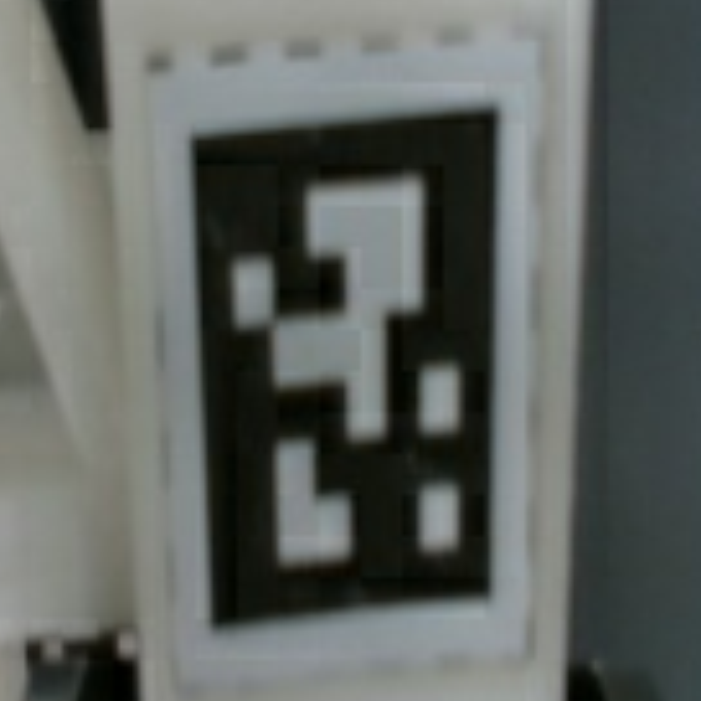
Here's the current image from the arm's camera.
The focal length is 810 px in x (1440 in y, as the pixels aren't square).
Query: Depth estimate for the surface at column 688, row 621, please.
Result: 24.3 centimeters
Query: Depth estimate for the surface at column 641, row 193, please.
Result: 21.5 centimeters
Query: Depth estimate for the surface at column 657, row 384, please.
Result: 22.7 centimeters
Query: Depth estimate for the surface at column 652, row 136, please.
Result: 21.2 centimeters
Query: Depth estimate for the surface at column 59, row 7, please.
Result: 18.9 centimeters
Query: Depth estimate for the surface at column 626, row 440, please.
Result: 22.9 centimeters
